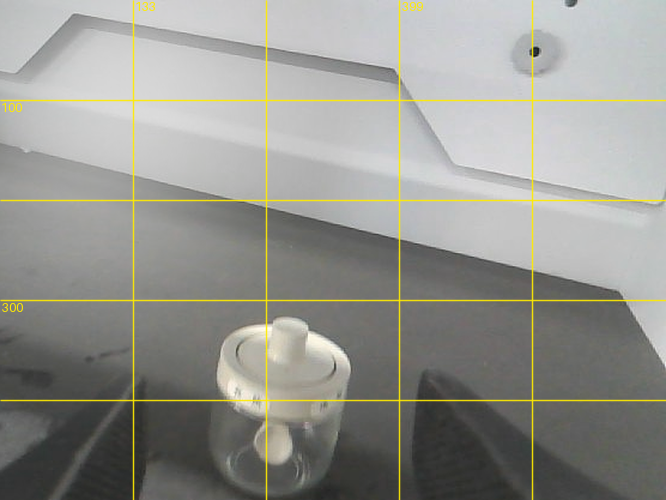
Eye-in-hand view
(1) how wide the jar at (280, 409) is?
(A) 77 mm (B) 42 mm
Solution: (A) 77 mm
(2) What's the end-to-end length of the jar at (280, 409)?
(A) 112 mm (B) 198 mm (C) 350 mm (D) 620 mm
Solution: (A) 112 mm
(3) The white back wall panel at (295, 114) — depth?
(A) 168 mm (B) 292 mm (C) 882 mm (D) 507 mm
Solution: (C) 882 mm
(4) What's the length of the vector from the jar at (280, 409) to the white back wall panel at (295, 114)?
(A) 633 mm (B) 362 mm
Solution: (A) 633 mm
